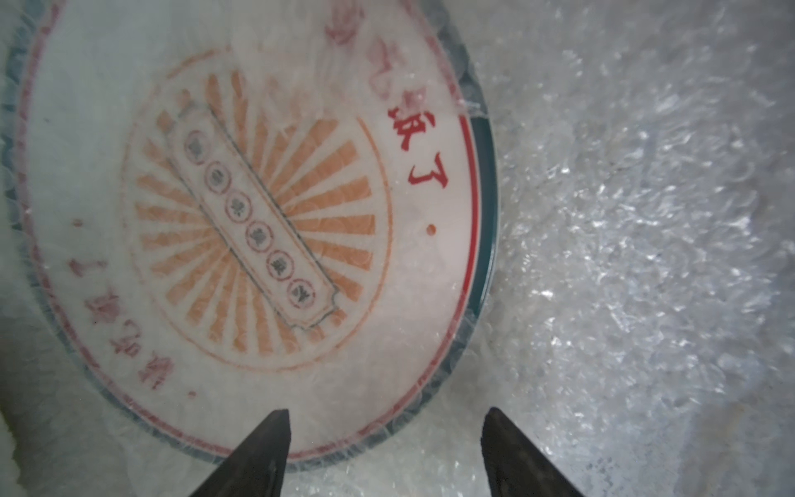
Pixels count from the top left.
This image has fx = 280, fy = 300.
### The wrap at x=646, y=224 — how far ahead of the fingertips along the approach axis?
Around 1.6cm

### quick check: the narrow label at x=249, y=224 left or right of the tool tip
Left

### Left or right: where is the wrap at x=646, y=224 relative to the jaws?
Right

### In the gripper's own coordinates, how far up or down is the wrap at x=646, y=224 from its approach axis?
Up 5.7cm

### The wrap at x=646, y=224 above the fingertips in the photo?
Yes

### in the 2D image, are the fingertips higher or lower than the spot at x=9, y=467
Higher

